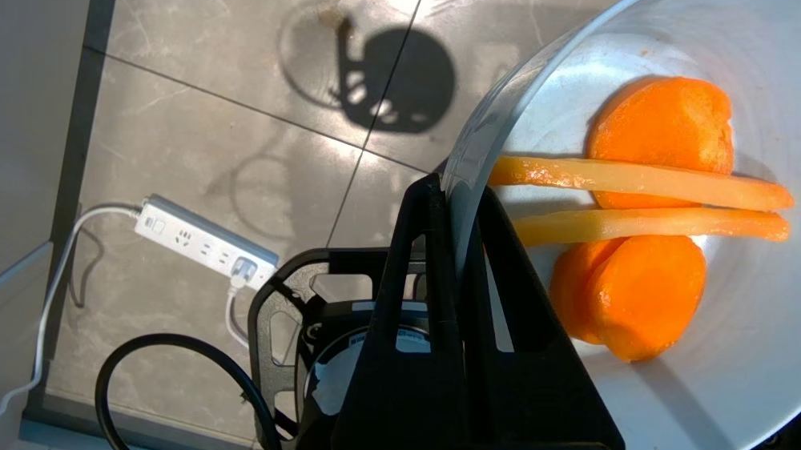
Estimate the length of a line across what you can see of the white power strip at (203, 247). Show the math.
Real size ≈ 6.2 cm
Edge pixels: (196, 261), (215, 224)
Size in pixels = √((215 - 196)² + (261 - 224)²) = 42 px
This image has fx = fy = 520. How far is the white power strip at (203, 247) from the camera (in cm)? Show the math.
Depth = focal length × real size / size in pixels = 520 × 6.2 / 42 = 76.8 cm
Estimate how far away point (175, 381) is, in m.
0.906
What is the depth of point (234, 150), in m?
0.754
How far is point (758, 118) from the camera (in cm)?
20.5
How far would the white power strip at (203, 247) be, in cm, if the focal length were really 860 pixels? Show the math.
Depth = focal length × real size / size in pixels = 860 × 6.2 / 42 = 127.0 cm
